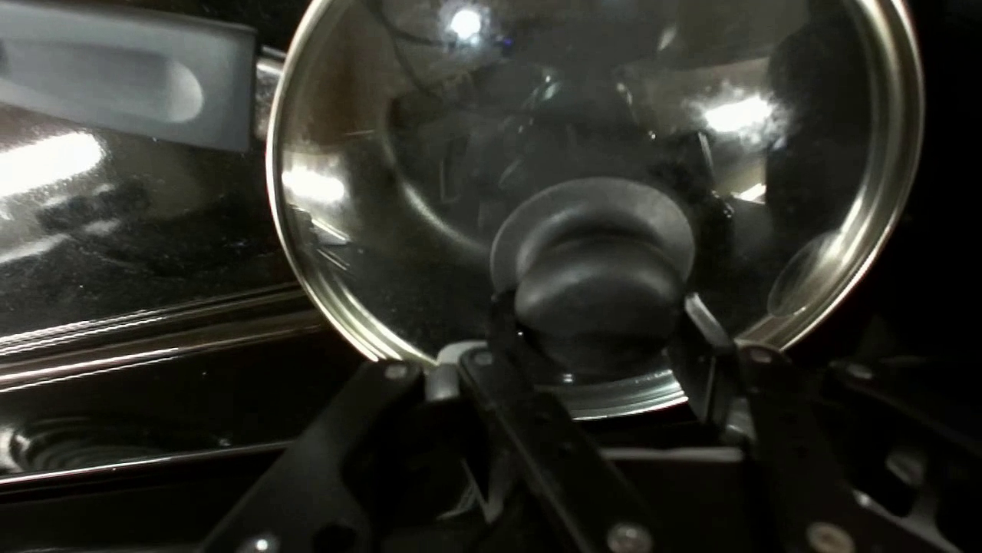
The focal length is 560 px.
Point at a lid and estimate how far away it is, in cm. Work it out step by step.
Location: (714, 116)
Edges: (269, 180), (911, 180)
Span in pixels = 911 - 269 = 642 px
Physical span ~ 19.4 cm
Distance from the camera = focal length * physical span / span in pixels = 560 * 19.4 / 642 = 16.9 cm
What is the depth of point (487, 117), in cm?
17.7
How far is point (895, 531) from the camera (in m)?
0.079
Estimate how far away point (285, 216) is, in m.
0.180
